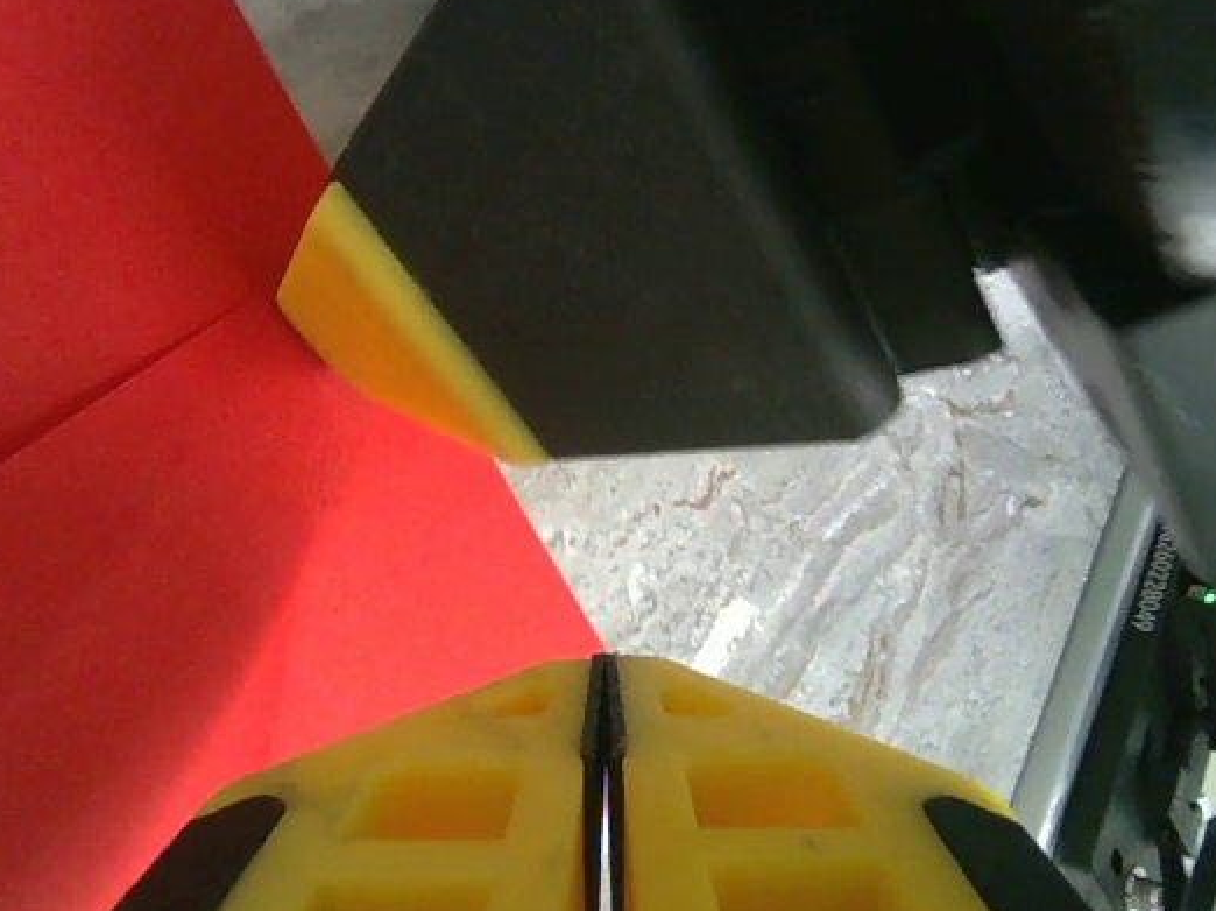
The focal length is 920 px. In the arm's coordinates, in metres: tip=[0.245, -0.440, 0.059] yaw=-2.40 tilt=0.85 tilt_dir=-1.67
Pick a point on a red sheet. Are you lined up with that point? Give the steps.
Red sheet: pixel (143, 560)
Going straight down, the gripper lands at: (397, 634)
Gap right in the picture ≈ -0.034 m
Gap up in the picture ≈ 0.013 m
Picture right, in the arm's axes = (cos(yaw), sin(yaw)) = (cos(-2.40), sin(-2.40)) = (-0.737, -0.675)
Picture up, in the arm's axes = (-sin(yaw), cos(yaw)) = (0.675, -0.737)
Move = gap right × picture right + gap up × picture up = -0.034 × (-0.737, -0.675) + 0.013 × (0.675, -0.737) = (0.034, 0.013) m
Goal = tip + move = (0.245, -0.440) + (0.034, 0.013) = (0.279, -0.427) m
Length of the move = √(0.034² + 0.013²) = 0.036 m
Lined up (within 0.02 m)? 0.036 ≥ 0.02, so no
